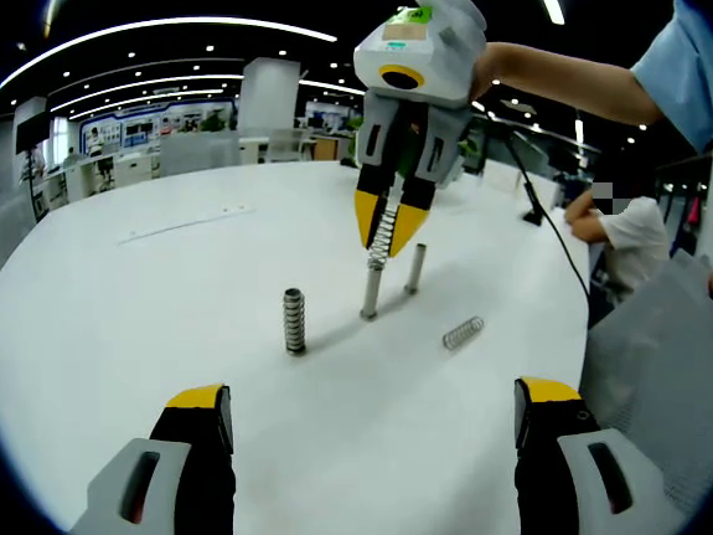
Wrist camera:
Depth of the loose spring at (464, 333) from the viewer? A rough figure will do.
23 cm.

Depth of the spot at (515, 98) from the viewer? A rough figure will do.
413 cm.

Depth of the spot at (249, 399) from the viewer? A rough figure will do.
16 cm.

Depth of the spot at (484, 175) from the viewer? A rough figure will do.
131 cm.

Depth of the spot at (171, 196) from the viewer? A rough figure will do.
55 cm.

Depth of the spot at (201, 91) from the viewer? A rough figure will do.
445 cm.

